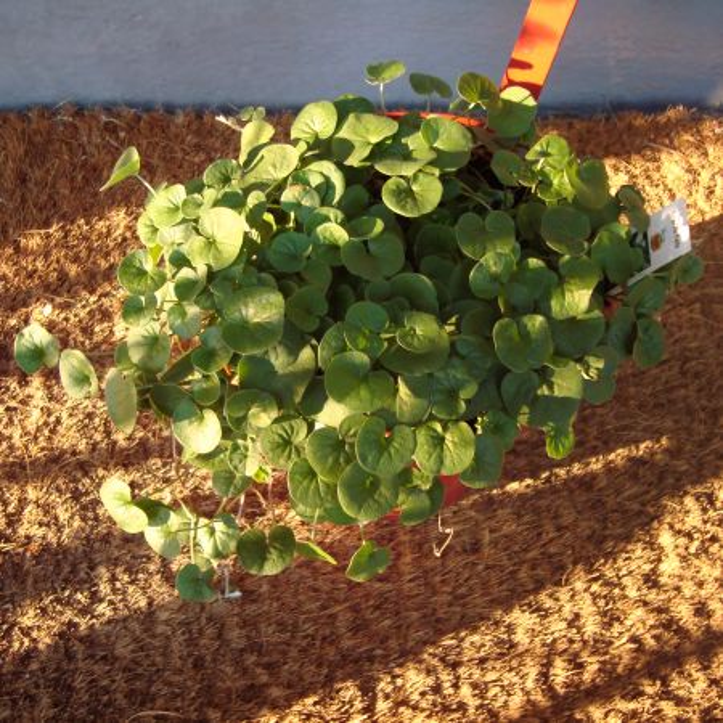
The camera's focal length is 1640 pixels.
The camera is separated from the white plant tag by 76.0 centimeters.
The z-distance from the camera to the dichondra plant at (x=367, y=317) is 71.0 centimeters.
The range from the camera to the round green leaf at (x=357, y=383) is 70.8 centimeters.
